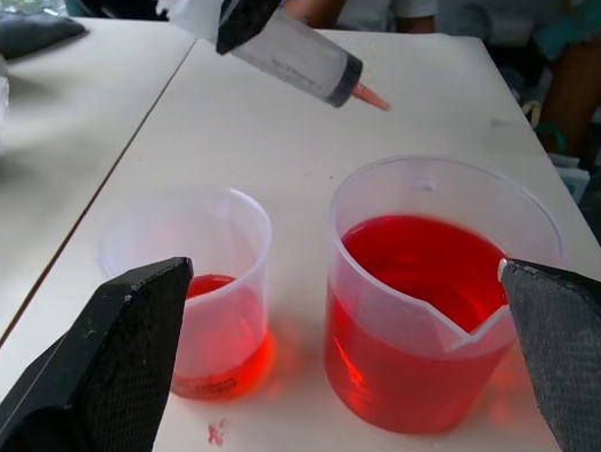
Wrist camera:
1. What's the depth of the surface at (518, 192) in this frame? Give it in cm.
Depth: 19.1 centimeters.
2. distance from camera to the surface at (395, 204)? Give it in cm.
I'd estimate 21.3 centimeters.
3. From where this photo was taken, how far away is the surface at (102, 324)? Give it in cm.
Close to 6.6 centimeters.
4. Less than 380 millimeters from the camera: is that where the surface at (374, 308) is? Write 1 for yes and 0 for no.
1
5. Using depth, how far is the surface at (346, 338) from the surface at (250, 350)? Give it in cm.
Close to 5.4 centimeters.
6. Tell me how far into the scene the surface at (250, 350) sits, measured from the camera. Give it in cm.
Depth: 21.5 centimeters.
